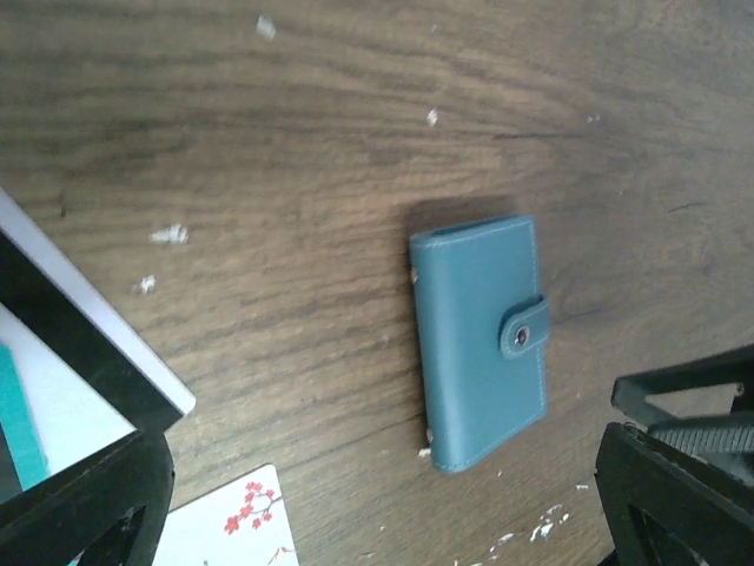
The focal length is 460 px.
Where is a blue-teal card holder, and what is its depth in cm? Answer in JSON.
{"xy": [483, 315], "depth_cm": 20.0}
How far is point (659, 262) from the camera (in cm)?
33.2
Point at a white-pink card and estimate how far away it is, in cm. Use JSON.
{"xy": [233, 525], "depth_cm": 16.5}
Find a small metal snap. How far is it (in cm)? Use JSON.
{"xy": [522, 335], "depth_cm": 21.4}
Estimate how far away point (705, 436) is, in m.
0.162
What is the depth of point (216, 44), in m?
0.143
